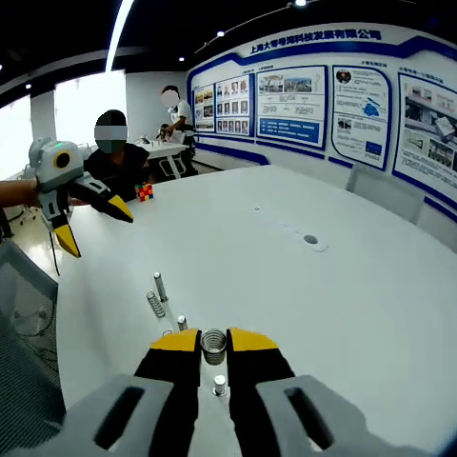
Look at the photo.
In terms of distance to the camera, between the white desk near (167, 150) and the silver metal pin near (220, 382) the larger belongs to the white desk.
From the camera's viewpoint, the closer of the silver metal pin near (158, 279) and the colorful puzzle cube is the silver metal pin.
